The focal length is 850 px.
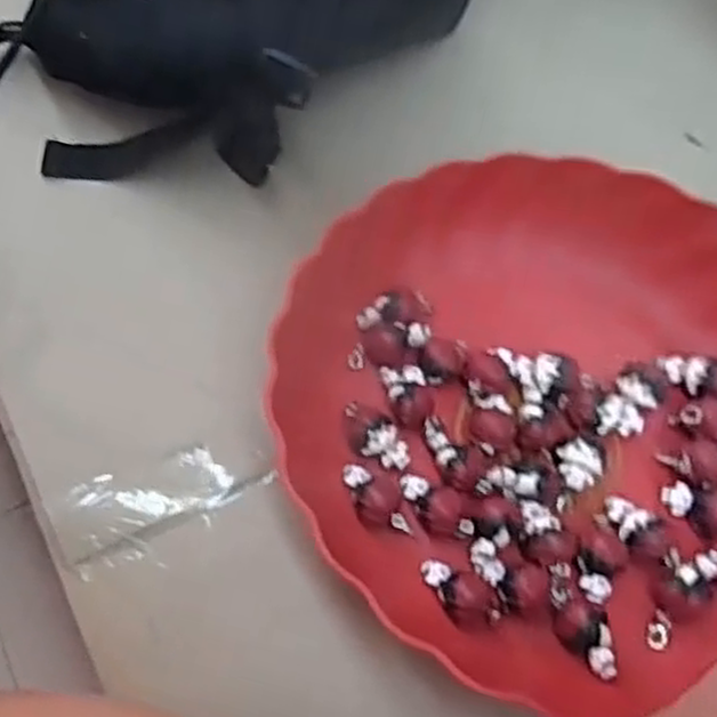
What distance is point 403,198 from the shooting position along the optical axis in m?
0.414

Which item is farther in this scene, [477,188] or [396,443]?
[477,188]

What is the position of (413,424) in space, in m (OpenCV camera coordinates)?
(0.021, 0.028, 0.397)

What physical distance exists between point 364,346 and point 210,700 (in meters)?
0.171

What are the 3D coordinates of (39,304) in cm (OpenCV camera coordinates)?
(-15.6, -2.7, 39.5)

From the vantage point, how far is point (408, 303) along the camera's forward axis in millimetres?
413

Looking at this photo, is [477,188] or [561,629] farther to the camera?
[477,188]

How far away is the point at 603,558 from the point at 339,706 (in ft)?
0.399

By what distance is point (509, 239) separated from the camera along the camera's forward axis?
436 millimetres

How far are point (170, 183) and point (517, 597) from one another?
0.865 feet

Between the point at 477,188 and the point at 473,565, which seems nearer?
the point at 473,565

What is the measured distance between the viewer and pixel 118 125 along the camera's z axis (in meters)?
0.460

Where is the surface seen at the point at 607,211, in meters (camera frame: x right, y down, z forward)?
(0.113, -0.071, 0.437)

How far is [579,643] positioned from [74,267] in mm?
278

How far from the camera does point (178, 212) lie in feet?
1.467

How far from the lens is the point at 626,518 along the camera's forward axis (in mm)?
393

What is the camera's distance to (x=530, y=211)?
0.435 m

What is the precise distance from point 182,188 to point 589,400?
227 mm

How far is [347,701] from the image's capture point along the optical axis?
356mm

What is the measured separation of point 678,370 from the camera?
0.432m

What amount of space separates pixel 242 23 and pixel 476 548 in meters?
0.266
